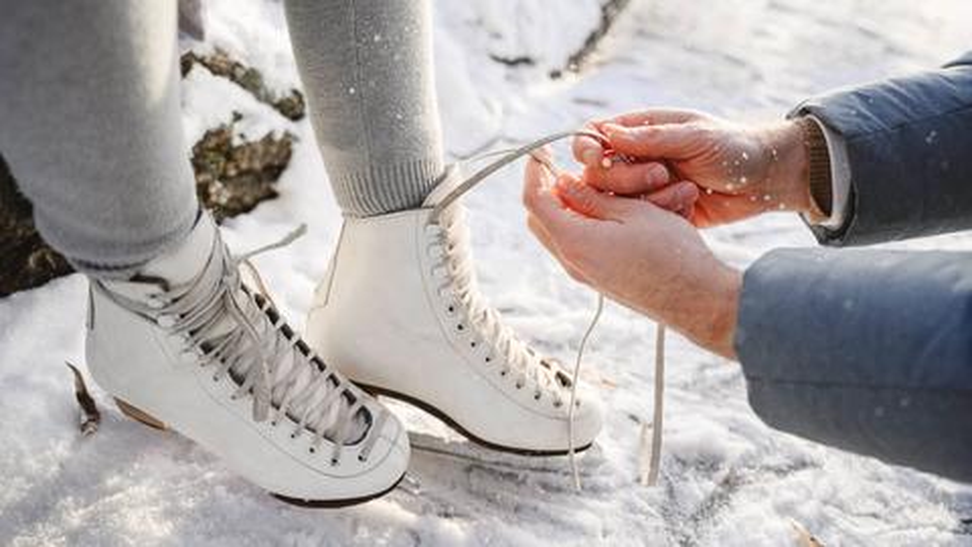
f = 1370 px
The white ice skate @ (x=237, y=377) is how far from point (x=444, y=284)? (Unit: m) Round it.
0.18 metres
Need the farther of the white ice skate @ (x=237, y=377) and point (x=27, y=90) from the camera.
the white ice skate @ (x=237, y=377)
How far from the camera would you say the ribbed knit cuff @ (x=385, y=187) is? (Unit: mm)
1069 millimetres
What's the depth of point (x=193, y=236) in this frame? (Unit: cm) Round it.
98 centimetres
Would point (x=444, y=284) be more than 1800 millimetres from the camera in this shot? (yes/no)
no
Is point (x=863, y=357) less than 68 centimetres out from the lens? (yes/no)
no
